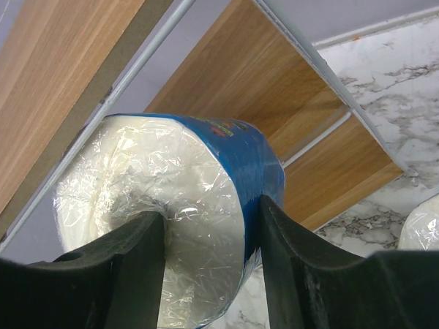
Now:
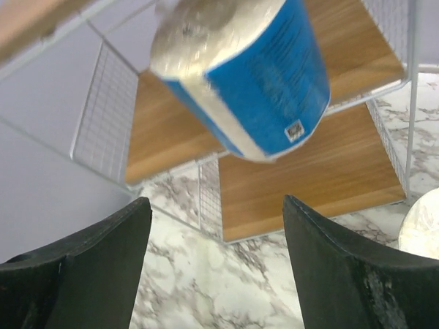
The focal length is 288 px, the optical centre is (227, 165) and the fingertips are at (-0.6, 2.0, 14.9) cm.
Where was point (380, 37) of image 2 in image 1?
[310, 70]
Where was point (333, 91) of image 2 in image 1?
[286, 142]
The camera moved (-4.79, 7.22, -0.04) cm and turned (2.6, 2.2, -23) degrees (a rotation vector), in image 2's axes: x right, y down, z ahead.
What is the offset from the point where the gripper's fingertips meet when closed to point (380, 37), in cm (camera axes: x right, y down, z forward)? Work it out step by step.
Same point in image 1: (310, 70)
Lens distortion: small
Without the rotation = (310, 70) rotated by (-2.6, -2.2, 23) degrees = (325, 122)
Disparity in y = 122 - 37 = 85 px
Pixels from centre = 122 - 165 = -43 px
Depth = (focal length × move down - pixels from centre × move ahead) / disparity = (288 × 7.22 - (-43) × (-0.04)) / 85 = (2079.36 - 1.72) / 85 = 2077.64 / 85 = 24.4 cm
Right of the camera ≈ 13.1 cm
Down from the camera ≈ -11.0 cm
Offset = (right, down, depth) - fingertips = (13.1, -11.0, 24.4) - (-0.6, 2.0, 14.9) = (13.7, -13.0, 9.5) cm
Is that point where the fingertips would close? no
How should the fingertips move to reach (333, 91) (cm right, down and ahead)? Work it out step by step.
Same point in image 1: (286, 142)
Lens distortion: small
Without the rotation = (286, 142) rotated by (-2.6, -2.2, 23) degrees = (276, 177)
Disparity in y = 177 - 91 = 86 px
Pixels from centre = 177 - 165 = 12 px
Depth = (focal length × move down - pixels from centre × move ahead) / disparity = (288 × 7.22 - 12 × (-0.04)) / 86 = (2079.36 - (-0.48)) / 86 = 2079.84 / 86 = 24.2 cm
Right of the camera = (x - centre x) × depth / focal length = (333 - 227) × 24.2 / 288 = 8.9 cm
Down from the camera = (y - centre y) × depth / focal length = (91 - 165) × 24.2 / 288 = -6.2 cm
Offset = (right, down, depth) - fingertips = (8.9, -6.2, 24.2) - (-0.6, 2.0, 14.9) = (9.5, -8.2, 9.3) cm
Is that point where the fingertips would close? no
